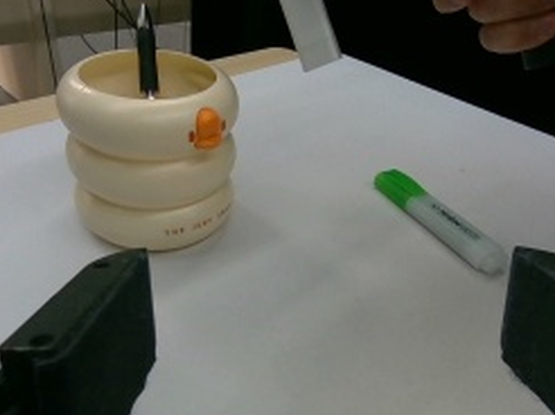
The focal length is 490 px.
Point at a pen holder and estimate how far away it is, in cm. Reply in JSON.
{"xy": [150, 145], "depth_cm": 25.7}
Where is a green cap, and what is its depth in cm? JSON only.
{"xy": [395, 183], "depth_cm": 38.4}
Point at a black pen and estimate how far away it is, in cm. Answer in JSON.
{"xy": [143, 30], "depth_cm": 29.3}
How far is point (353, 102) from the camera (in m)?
0.542
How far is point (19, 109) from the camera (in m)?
0.484
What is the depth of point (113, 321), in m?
0.080
